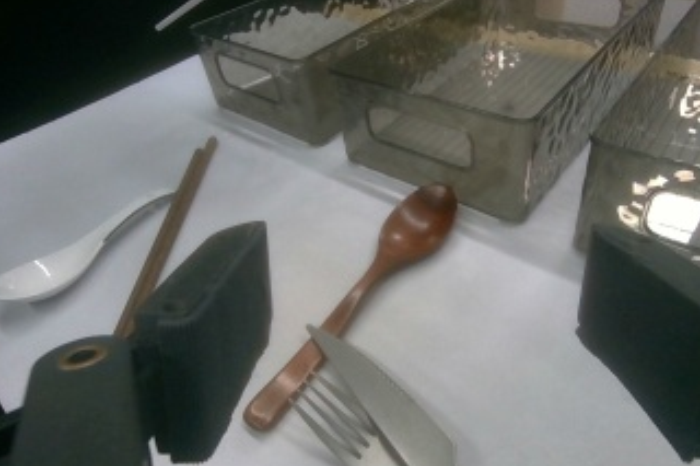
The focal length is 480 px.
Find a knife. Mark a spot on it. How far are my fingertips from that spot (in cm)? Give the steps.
Where the fingertips would meet: pixel (419, 247), depth ≈ 11.2 cm
Knife: pixel (423, 445), depth ≈ 20.0 cm
Forward = object depth − fingertip depth = 20.0 − 11.2 = 8.8 cm
Right of the fingertips ≈ 0.8 cm
Down from the fingertips ≈ 8.9 cm
Distance = √(forward² + right² + down²) = √(8.8² + 0.8² + 8.9²) = 12.5 cm
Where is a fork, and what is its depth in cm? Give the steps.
Position in the image: (348, 432)
Edge pixels: (335, 451), (370, 418)
Span in pixels = √((370 − 335)² + (451 − 418)²) = 48 px
Actual span ≈ 2.1 cm
Distance from the camera = focal length × actual span / span in pixels = 480 × 2.1 / 48 = 21.0 cm
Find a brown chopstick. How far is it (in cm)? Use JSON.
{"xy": [156, 263], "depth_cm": 31.1}
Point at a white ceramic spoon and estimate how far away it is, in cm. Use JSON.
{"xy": [40, 278], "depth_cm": 31.5}
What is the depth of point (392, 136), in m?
0.335
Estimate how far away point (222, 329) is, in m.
0.071
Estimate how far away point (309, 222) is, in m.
0.330
